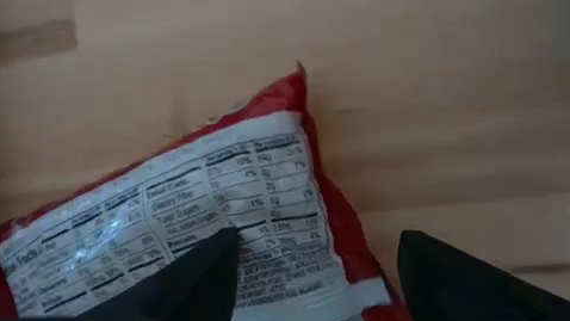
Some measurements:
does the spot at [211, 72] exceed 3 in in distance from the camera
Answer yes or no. yes
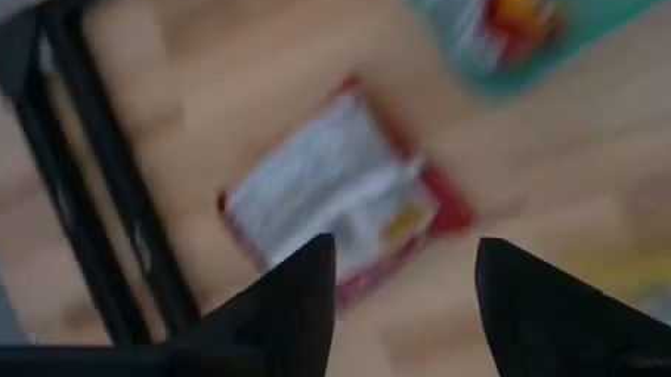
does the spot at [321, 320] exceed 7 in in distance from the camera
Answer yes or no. no
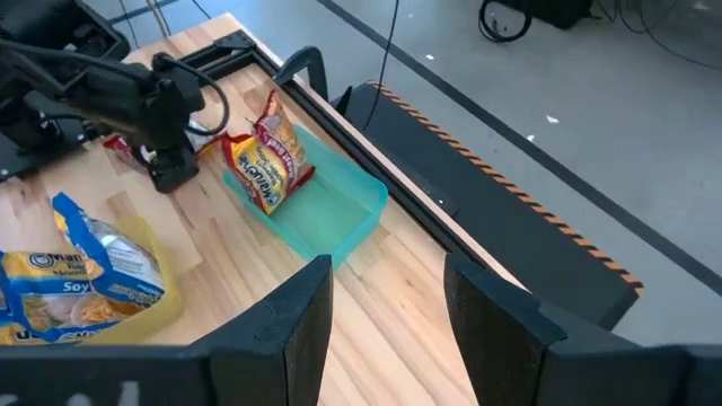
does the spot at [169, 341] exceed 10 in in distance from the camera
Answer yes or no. yes
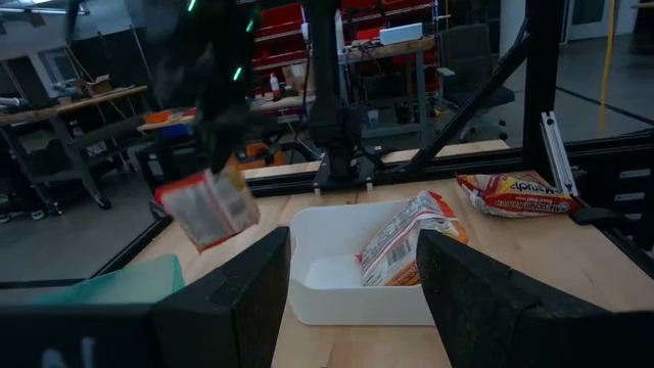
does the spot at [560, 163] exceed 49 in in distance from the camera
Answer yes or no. no
